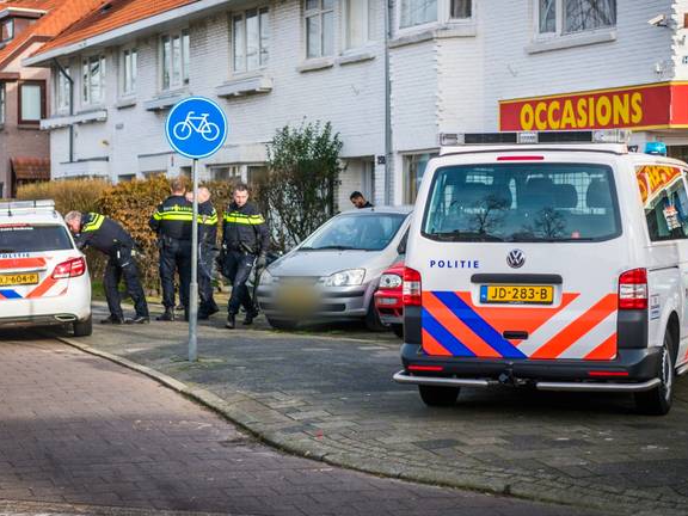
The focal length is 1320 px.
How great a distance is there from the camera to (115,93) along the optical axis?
3430 cm

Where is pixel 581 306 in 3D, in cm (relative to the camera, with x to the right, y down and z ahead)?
(162, 33, 909)

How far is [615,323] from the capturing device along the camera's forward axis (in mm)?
9038

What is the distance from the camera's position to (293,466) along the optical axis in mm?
8283

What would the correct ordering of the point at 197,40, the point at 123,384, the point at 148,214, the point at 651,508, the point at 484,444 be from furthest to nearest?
the point at 197,40
the point at 148,214
the point at 123,384
the point at 484,444
the point at 651,508

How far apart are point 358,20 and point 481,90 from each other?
4.10m

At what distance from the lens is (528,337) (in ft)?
30.2

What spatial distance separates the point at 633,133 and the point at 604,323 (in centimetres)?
871

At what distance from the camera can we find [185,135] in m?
13.2

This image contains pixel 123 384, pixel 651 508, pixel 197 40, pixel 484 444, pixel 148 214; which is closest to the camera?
pixel 651 508

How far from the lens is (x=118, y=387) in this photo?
11764 millimetres

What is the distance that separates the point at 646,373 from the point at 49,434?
4212 mm

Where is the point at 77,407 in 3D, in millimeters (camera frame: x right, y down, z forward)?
(-2156, 1211, 10595)

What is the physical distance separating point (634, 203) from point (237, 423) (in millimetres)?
3302

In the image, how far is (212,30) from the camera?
94.5ft

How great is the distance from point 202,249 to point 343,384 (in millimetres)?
6927

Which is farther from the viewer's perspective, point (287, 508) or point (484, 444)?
point (484, 444)

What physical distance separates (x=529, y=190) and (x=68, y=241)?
26.3ft

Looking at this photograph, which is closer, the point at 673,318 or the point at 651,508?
the point at 651,508

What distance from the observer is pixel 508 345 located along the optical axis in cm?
927

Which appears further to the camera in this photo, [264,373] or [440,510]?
[264,373]

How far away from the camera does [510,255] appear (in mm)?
9306

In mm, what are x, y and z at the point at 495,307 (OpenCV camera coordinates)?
(1062, 349, 9311)
